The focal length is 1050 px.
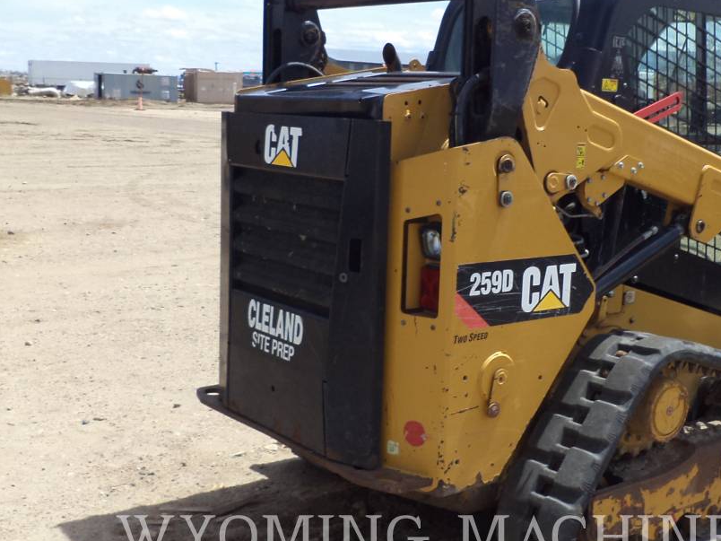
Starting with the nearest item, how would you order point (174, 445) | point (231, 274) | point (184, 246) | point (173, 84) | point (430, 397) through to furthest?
point (430, 397) → point (231, 274) → point (174, 445) → point (184, 246) → point (173, 84)

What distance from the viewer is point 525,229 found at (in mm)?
3876

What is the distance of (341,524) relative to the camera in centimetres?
488

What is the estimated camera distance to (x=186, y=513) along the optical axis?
5.07m

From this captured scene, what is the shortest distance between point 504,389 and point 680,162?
1.30 meters

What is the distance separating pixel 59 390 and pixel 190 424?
110cm

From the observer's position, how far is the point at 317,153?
3966 millimetres

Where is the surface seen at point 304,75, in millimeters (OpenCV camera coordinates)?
(-266, -936, 5111)

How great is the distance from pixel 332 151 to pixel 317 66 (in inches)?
59.2

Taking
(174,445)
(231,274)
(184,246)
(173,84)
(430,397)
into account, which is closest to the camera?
(430,397)

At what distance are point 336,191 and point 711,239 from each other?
1.80 metres

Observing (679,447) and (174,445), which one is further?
(174,445)

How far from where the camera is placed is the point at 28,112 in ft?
135

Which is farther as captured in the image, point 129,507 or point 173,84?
point 173,84

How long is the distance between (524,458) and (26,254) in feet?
28.2

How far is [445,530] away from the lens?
4771 millimetres

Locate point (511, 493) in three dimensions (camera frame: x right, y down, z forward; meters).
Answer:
(0.58, 0.86, 4.01)

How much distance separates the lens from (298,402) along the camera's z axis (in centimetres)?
419

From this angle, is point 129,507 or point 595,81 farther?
point 129,507

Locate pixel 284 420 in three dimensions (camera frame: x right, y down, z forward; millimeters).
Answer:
(-304, 607, 4291)

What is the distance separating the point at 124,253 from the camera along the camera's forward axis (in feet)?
38.4

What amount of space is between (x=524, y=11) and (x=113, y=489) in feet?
10.5

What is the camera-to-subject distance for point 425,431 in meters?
3.81
